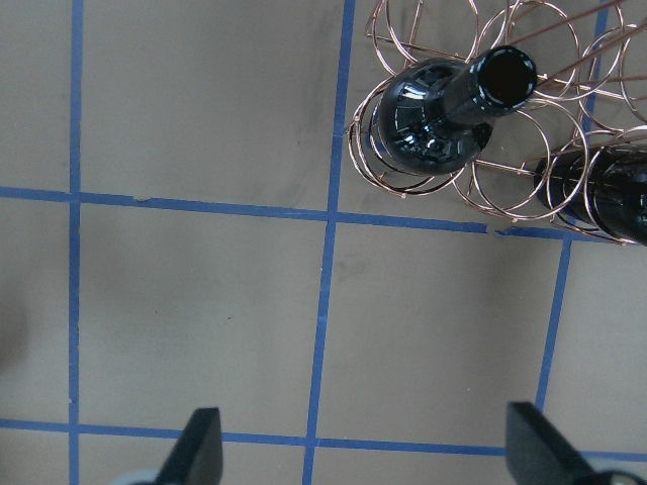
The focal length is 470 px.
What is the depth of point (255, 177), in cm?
44.6
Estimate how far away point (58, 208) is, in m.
0.444
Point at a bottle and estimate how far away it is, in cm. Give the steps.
Position in the image: (439, 108)
Edges: (449, 59), (468, 162)
Apparent span = sqrt((468 - 449)^2 + (162 - 59)^2) = 105 px
Actual span ≈ 6.2 cm
Distance = focal length * actual span / apparent span = 470 * 6.2 / 105 = 27.8 cm
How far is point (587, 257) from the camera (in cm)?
47.0
